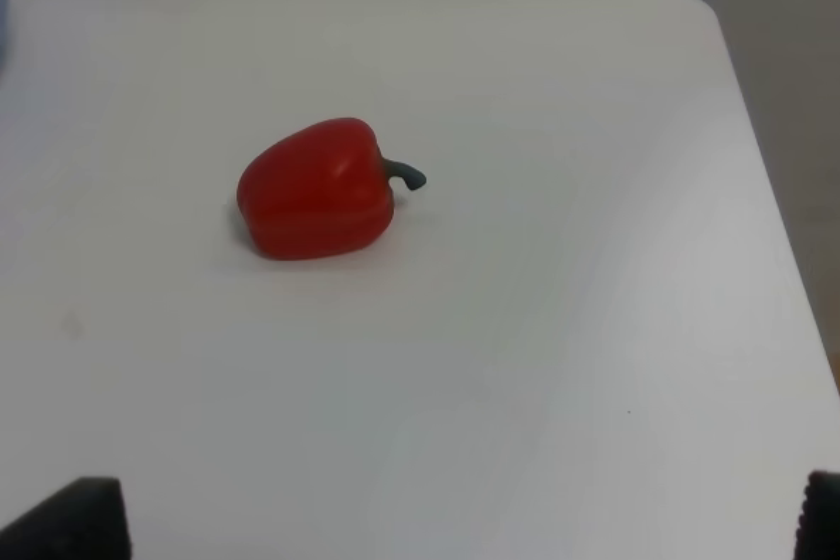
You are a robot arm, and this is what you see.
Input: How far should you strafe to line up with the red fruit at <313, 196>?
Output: left: 2.7 inches
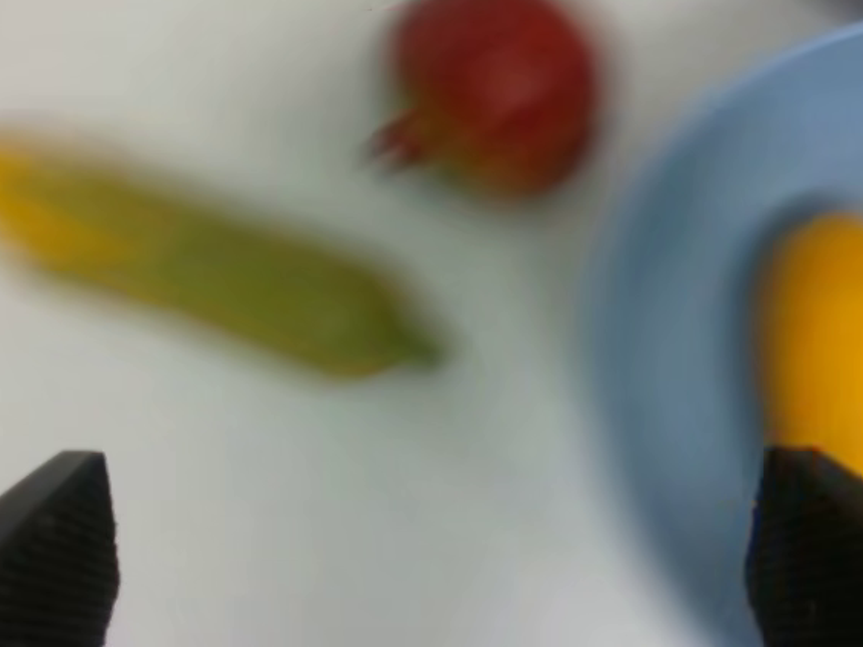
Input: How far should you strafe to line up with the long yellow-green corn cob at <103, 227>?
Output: left: 3.9 inches
